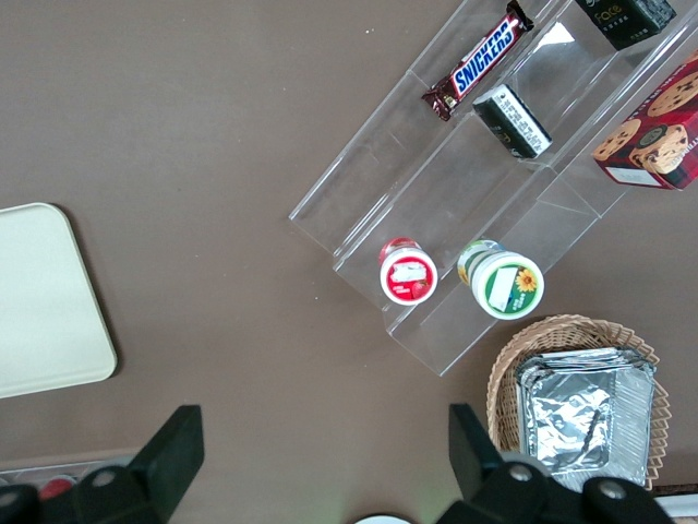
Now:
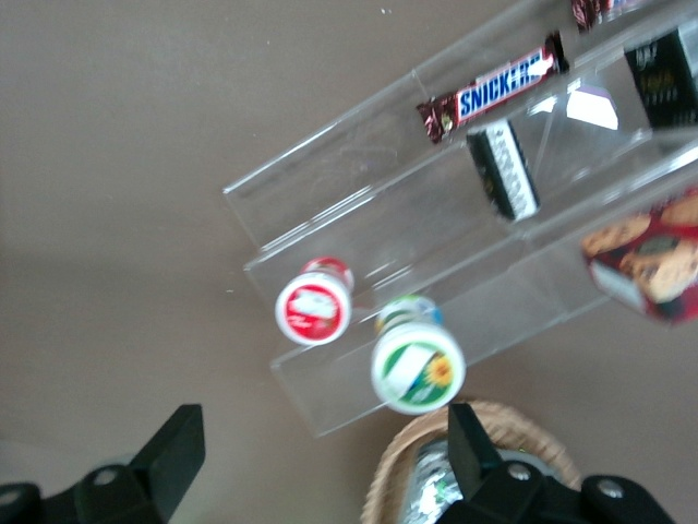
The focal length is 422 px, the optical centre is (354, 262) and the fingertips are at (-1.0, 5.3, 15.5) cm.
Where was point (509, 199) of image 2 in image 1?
[527, 142]
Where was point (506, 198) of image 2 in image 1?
[524, 142]
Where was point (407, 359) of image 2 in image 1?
[499, 280]
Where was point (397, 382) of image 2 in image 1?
[497, 301]
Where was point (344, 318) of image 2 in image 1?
[434, 274]
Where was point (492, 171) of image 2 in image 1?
[506, 126]
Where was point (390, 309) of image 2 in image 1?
[466, 256]
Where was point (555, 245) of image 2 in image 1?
[572, 164]
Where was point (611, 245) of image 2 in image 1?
[616, 148]
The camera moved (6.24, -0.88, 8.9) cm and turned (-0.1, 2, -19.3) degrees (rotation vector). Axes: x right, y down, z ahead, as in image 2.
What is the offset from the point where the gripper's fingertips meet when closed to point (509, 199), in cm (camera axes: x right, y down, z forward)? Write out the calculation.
In image 1: (527, 142)
Lens distortion: small
Corrected for the turn = (527, 142) rotated by (0.1, -2, 19.3) degrees = (540, 204)
Shift in x = 540 - 509 = 31 px
Pixels from centre = 540 - 354 = 186 px
Depth = (focal length × move right - pixels from centre × move ahead) / shift = (422 × 6.24 - 186 × 8.9) / 31 = (2633.28 - 1655.4) / 31 = 977.88 / 31 = 31.5 cm
Right of the camera = (x - centre x) × depth / focal length = (509 - 354) × 31.5 / 422 = 11.6 cm
Down from the camera = (y - centre y) × depth / focal length = (199 - 262) × 31.5 / 422 = -4.7 cm
From the fingertips = (right, down, depth) - fingertips = (11.6, -4.7, 31.5) - (-1.0, 5.3, 15.5) = (12.6, -10.0, 16.0) cm
Between the fingers? no
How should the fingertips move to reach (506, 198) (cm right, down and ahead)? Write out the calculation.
In image 1: (524, 142)
Lens distortion: small
Corrected for the turn = (524, 142) rotated by (0.1, -2, 19.3) degrees = (537, 203)
Shift in x = 537 - 506 = 31 px
Pixels from centre = 537 - 354 = 183 px
Depth = (focal length × move right - pixels from centre × move ahead) / shift = (422 × 6.24 - 183 × 8.9) / 31 = (2633.28 - 1628.7) / 31 = 1004.58 / 31 = 32.4 cm
Right of the camera = (x - centre x) × depth / focal length = (506 - 354) × 32.4 / 422 = 11.7 cm
Down from the camera = (y - centre y) × depth / focal length = (198 - 262) × 32.4 / 422 = -4.9 cm
From the fingertips = (right, down, depth) - fingertips = (11.7, -4.9, 32.4) - (-1.0, 5.3, 15.5) = (12.7, -10.2, 16.9) cm
Between the fingers? no
